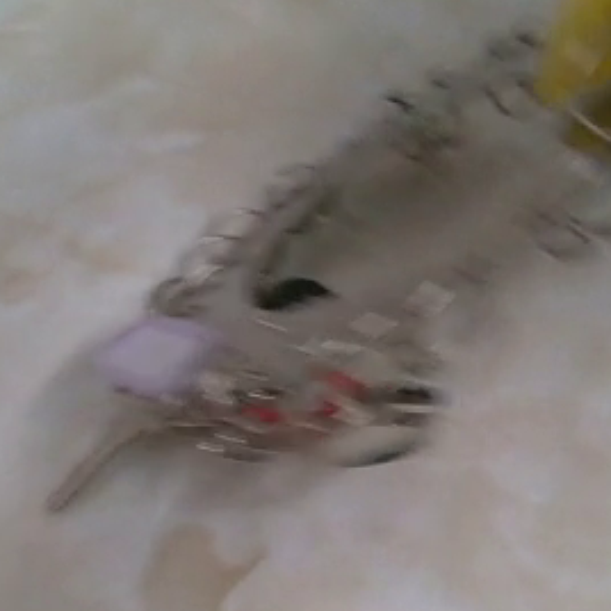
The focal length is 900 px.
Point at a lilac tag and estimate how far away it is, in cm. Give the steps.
Location: (158, 356)
Edges: (145, 395), (165, 317)
Size in the image = √((165 - 145)² + (395 - 317)²) = 81 px
Real size ≈ 2.0 cm
Distance = focal length · real size / size in the image = 900 · 2.0 / 81 = 22.2 cm
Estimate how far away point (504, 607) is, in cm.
22.9
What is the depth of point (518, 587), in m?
0.23
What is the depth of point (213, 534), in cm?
23.7
